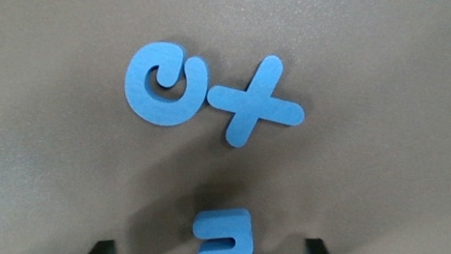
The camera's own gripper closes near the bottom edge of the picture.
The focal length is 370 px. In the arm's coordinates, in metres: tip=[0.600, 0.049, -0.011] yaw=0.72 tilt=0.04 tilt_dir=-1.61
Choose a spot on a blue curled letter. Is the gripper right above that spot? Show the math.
Blue curled letter: at (164, 83)
Where the gripper would land: (210, 249)
Gap right in the image: about -0.015 m
Gap up in the image: about 0.073 m
Image right, in the arm's axes = (cos(yaw), sin(yaw)) = (cos(0.72), sin(0.72)) = (0.752, 0.659)
Image up, in the arm's axes = (-sin(yaw), cos(yaw)) = (-0.659, 0.752)
Move = gap right * image right + gap up * image up = -0.015 * (0.752, 0.659) + 0.073 * (-0.659, 0.752) = (-0.059, 0.045) m
New position = tip + move = (0.600, 0.049) + (-0.059, 0.045) = (0.541, 0.094) m
Distance to move = sqrt((-0.059)^2 + 0.045^2) = 0.074 m
Lined up (within 0.02 m)? 0.074 >= 0.02, so no
